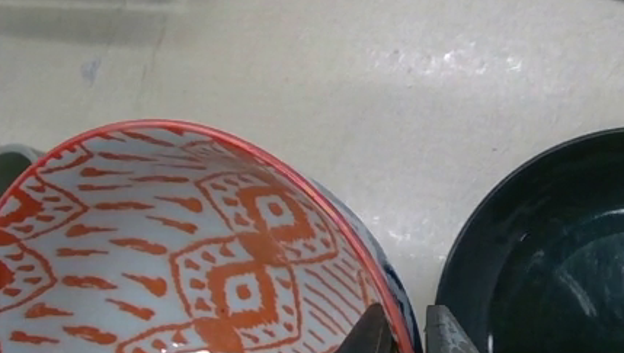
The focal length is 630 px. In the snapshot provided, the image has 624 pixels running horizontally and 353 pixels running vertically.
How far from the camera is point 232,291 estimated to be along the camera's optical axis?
7.24 inches

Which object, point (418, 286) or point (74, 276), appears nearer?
point (74, 276)

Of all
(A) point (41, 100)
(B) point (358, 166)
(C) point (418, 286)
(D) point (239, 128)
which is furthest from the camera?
(A) point (41, 100)

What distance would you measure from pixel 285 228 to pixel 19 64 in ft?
1.149

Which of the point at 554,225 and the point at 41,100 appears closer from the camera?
the point at 554,225

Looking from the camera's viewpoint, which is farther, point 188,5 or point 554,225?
point 188,5

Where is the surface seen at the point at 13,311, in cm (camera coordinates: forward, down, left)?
(17.2, 3.4, 7.3)

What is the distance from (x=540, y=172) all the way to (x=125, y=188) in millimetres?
146

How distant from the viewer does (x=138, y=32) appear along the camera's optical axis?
398 mm

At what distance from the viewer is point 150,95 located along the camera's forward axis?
1.247 ft

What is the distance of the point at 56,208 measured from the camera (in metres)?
0.164

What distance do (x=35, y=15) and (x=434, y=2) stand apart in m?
0.292

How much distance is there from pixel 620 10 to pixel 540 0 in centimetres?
3.5

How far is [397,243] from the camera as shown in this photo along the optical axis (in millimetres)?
275

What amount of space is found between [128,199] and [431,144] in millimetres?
147

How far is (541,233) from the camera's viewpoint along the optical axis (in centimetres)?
23.6

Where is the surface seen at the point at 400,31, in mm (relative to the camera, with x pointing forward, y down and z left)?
(298, -70, -43)

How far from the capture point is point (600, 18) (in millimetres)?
246

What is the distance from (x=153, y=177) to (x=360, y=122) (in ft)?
0.496

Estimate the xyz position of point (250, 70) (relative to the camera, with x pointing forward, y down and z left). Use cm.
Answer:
(34.3, -5.6, 3.1)

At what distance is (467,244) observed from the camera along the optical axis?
0.238 m

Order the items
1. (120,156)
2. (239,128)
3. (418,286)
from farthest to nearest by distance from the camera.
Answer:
(239,128), (418,286), (120,156)

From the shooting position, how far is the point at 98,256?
0.586 ft
